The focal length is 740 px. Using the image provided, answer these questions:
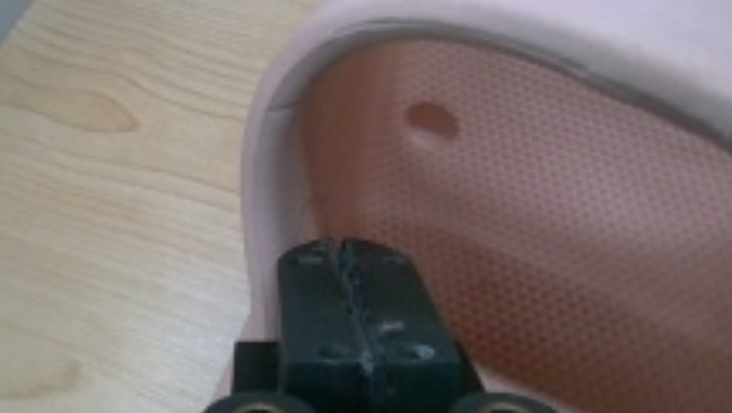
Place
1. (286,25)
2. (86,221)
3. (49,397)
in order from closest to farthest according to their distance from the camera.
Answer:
(49,397), (86,221), (286,25)

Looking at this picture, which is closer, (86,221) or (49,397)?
(49,397)

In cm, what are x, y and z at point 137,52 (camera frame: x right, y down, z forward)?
(-5.8, -3.9, 18.4)

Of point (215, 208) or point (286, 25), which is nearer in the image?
point (215, 208)

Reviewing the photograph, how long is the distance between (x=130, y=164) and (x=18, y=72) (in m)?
0.04

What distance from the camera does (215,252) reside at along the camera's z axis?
15.5 centimetres

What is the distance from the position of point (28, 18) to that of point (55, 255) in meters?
0.07

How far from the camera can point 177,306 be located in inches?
5.88

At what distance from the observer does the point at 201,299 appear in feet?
0.49

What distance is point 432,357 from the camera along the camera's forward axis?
7.8 cm

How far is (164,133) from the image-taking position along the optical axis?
0.17 meters

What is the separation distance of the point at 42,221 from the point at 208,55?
0.188ft

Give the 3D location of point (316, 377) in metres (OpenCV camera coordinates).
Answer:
(-0.005, 0.018, 0.077)

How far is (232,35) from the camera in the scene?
18.5 cm

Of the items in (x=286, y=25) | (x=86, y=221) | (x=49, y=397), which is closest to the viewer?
(x=49, y=397)

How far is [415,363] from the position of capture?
3.03 inches

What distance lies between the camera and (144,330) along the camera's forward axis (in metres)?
0.15

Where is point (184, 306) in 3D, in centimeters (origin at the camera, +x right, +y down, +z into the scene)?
(-3.8, 2.1, 14.9)

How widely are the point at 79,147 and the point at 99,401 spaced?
2.49 inches

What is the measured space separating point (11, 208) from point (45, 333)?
1.34 inches

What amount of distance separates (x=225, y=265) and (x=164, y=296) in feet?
0.05

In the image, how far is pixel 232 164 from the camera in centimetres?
16.5
